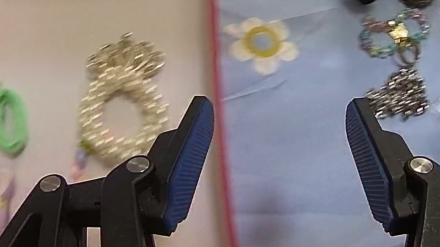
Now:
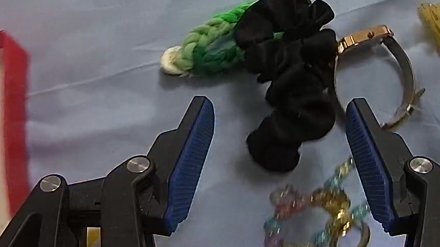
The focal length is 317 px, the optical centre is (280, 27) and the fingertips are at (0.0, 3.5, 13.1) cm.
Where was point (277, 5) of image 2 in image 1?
out of view
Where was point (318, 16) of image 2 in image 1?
out of view
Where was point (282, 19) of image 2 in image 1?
out of view
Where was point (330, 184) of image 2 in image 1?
[395, 19]
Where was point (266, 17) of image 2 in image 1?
out of view
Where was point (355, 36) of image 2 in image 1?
out of view
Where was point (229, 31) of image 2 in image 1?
out of view
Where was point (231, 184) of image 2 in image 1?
[340, 10]
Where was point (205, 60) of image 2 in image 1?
out of view
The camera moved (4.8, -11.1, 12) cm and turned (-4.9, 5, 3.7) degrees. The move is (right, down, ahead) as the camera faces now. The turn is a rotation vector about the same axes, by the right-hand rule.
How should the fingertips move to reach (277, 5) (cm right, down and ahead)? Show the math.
Match in image 1: out of view, so can't triangulate
Depth by eye ≈ 15.0 cm
Right of the camera = (x − centre x) × depth ÷ focal length = (277 − 280) × 15.0 ÷ 317 = -0.1 cm
Down from the camera = (y − centre y) × depth ÷ focal length = (5 − 27) × 15.0 ÷ 317 = -1.0 cm
Offset = (right, down, depth) − fingertips = (-0.1, -1.0, 15.0) − (0.0, 3.5, 13.1) = (-0.1, -4.5, 1.9) cm
Between the fingers? no
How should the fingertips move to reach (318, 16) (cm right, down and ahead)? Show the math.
Match in image 1: out of view, so can't triangulate
Depth by eye ≈ 15.8 cm
Right of the camera = (x − centre x) × depth ÷ focal length = (318 − 280) × 15.8 ÷ 317 = 1.9 cm
Down from the camera = (y − centre y) × depth ÷ focal length = (16 − 27) × 15.8 ÷ 317 = -0.5 cm
Offset = (right, down, depth) − fingertips = (1.9, -0.5, 15.8) − (0.0, 3.5, 13.1) = (1.9, -4.0, 2.7) cm
Between the fingers? no
